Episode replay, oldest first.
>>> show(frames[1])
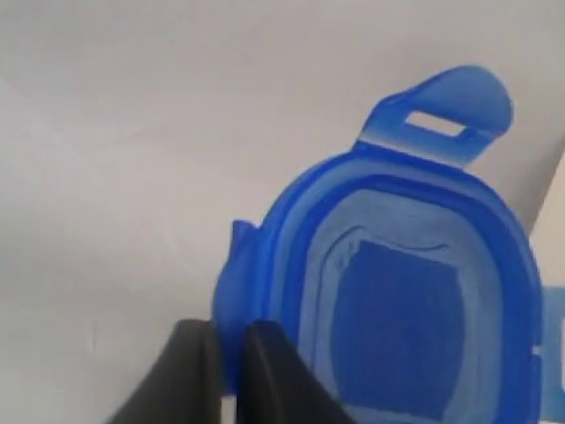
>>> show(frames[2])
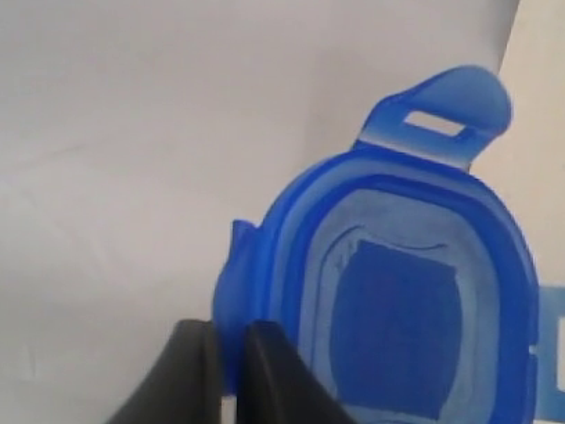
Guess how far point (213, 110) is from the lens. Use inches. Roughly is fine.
17
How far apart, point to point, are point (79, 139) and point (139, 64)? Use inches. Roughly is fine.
2
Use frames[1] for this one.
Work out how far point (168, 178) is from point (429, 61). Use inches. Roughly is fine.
7
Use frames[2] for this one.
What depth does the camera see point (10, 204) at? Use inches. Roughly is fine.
16
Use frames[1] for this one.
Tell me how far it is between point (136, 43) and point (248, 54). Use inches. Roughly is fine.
3
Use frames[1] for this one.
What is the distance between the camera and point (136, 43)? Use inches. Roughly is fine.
16
